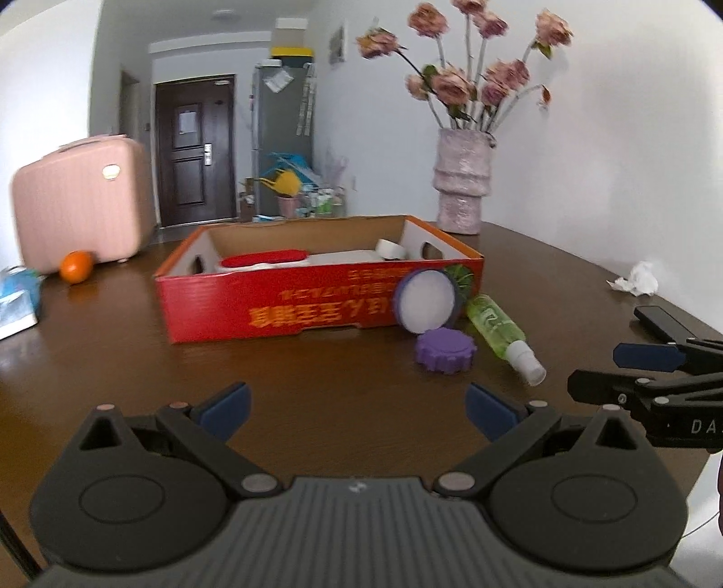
What depth does the camera see the red box near (x=316, y=299) at? [metres] Roughly is fine. Answer in a sentence.
The red box near (x=316, y=299) appears at a camera distance of 0.31 m.
The point at (x=429, y=128) is less than 0.89 m from camera, true?
no
I need to know which is nearer the camera, the point at (x=492, y=233) or the point at (x=329, y=202). Answer in a sentence.
In the comparison between the point at (x=492, y=233) and the point at (x=329, y=202), the closer to the camera is the point at (x=492, y=233).
